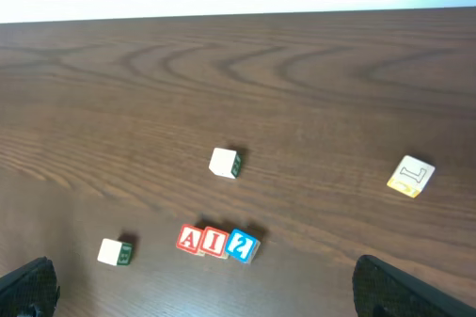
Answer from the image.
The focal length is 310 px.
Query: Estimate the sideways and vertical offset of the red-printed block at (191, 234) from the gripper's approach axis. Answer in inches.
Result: 0.5 inches to the left; 6.3 inches down.
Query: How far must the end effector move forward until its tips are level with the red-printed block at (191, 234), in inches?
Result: 9.3 inches.
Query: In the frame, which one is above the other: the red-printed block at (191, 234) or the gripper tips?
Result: The red-printed block at (191, 234).
